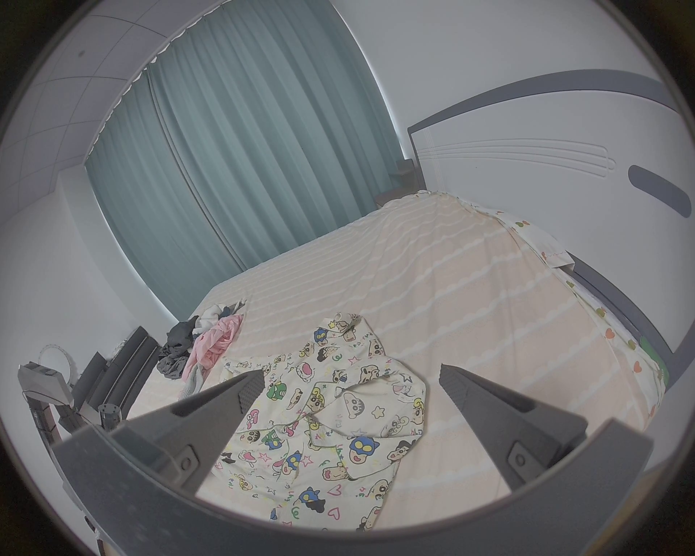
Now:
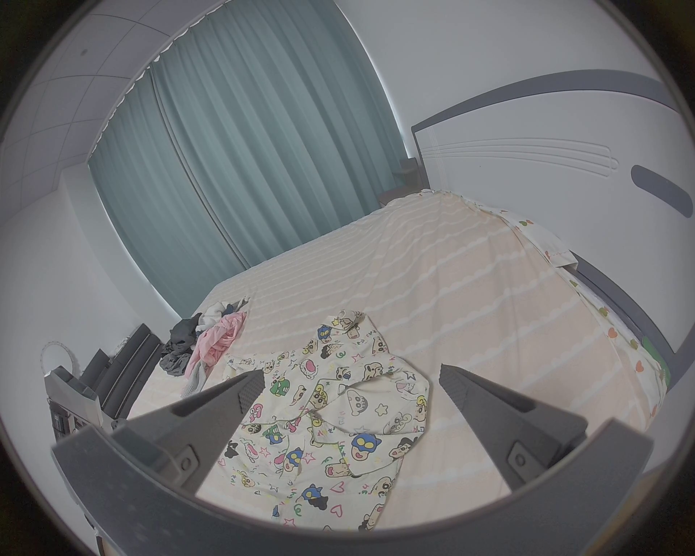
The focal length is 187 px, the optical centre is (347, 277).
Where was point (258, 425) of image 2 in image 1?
[256, 431]
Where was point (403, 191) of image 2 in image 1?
[399, 192]
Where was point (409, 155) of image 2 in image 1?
[406, 157]
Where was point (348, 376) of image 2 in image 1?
[344, 378]
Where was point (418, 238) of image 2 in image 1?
[414, 240]
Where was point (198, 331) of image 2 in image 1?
[194, 334]
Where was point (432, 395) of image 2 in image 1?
[429, 398]
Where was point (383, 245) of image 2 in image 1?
[380, 247]
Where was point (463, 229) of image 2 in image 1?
[459, 231]
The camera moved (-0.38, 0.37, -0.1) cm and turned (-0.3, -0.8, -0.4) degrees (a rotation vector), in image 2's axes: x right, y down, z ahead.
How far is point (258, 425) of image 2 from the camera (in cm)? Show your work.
In image 1: (256, 431)
Lens distortion: too large to triangulate
Estimated depth ≈ 32.6 cm
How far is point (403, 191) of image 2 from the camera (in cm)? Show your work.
In image 1: (399, 192)
Lens distortion: small
Without the rotation = (399, 192) rotated by (0.3, 0.8, 0.4) degrees = (403, 191)
Disparity in x = 403 − 403 = 0 px, too small to triangulate
Estimated depth ≈ 136.9 cm
